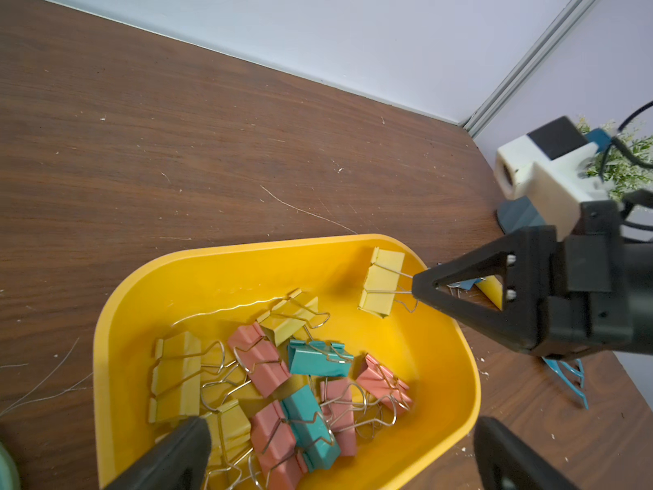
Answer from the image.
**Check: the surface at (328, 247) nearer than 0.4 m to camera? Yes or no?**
Yes.

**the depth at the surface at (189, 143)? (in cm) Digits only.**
31.2

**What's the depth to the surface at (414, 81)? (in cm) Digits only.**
57.8

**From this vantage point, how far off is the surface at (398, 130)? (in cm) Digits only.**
53.7

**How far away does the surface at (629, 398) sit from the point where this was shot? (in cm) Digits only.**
41.0

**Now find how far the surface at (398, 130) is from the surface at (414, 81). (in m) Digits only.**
0.122

